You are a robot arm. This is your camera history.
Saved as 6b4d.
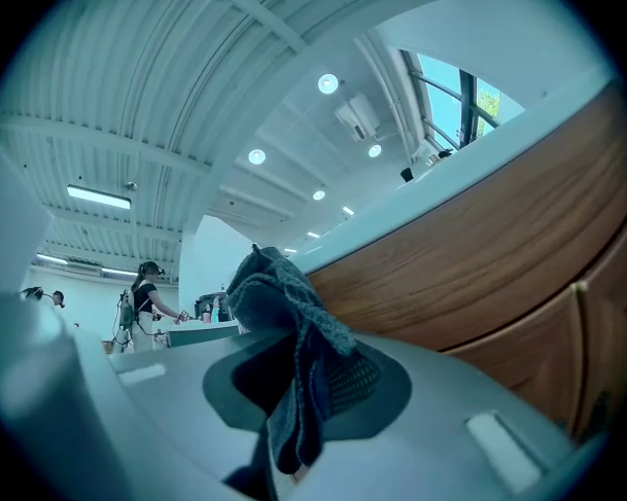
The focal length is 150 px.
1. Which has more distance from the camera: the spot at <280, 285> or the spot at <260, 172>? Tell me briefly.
The spot at <260, 172>, by depth.
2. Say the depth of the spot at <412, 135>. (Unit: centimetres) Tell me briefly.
The depth is 414 centimeters.
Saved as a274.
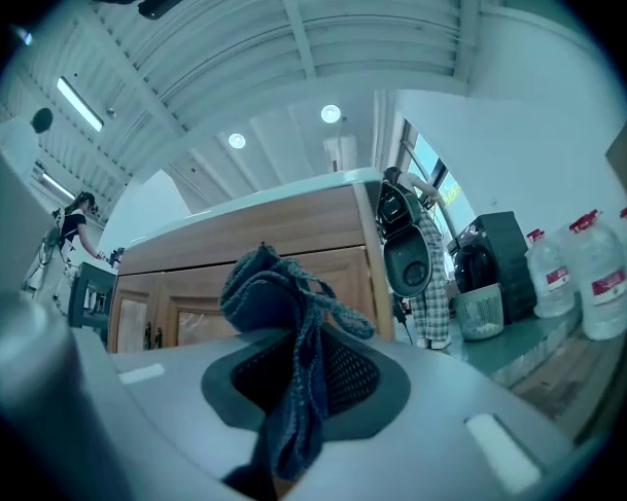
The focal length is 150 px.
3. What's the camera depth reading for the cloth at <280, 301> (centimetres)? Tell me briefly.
Depth: 10 centimeters.
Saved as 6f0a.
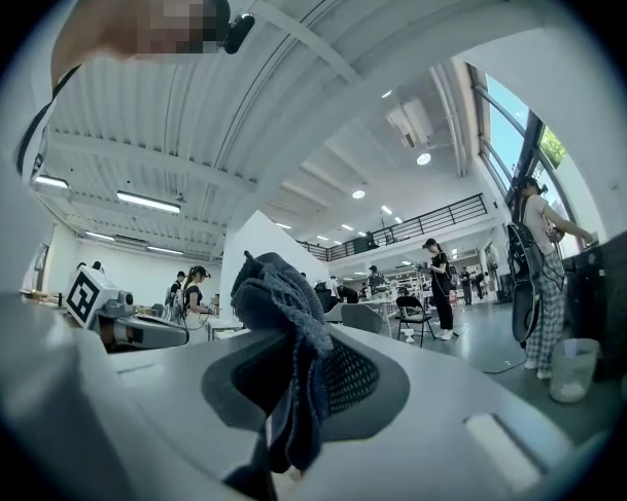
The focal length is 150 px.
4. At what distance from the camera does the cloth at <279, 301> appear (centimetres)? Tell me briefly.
Approximately 10 centimeters.
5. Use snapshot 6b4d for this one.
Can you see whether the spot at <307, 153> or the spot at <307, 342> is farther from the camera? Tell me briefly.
The spot at <307, 153> is farther.
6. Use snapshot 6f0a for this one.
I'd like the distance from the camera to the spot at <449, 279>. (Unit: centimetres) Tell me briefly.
Approximately 199 centimeters.
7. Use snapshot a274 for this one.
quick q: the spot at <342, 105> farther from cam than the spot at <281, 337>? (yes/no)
Yes
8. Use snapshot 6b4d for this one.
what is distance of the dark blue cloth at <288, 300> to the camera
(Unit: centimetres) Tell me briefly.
Around 9 centimeters.
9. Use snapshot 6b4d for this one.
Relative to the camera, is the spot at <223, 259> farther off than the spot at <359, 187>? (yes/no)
No
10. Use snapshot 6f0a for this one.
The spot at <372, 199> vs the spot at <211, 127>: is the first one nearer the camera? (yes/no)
No
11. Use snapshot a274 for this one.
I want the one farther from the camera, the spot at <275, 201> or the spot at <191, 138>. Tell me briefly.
That would be the spot at <191, 138>.
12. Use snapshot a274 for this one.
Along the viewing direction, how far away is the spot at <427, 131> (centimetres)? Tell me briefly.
Approximately 209 centimeters.
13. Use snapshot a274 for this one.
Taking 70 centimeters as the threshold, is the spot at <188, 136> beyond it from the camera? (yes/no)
Yes
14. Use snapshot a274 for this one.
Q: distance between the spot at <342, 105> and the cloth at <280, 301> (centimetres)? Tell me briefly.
Close to 547 centimeters.
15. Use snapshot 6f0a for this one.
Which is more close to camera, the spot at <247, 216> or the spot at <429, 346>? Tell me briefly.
Should be the spot at <429, 346>.
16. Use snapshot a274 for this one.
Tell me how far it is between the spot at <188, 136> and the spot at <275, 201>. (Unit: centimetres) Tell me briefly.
Just about 266 centimeters.
